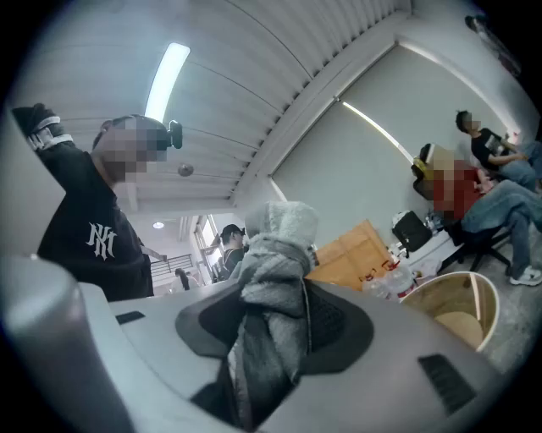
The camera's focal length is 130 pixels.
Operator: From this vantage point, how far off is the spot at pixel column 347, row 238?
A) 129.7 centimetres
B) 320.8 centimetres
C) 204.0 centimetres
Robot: A
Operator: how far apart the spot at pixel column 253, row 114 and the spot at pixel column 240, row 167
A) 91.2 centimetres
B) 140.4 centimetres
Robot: A
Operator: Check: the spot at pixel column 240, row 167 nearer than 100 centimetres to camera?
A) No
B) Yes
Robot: A
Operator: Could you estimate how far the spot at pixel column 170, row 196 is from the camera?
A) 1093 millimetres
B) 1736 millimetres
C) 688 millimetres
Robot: B
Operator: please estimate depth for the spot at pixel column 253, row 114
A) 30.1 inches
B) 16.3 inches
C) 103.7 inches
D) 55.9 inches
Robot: D
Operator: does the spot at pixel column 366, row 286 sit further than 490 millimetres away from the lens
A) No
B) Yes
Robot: B
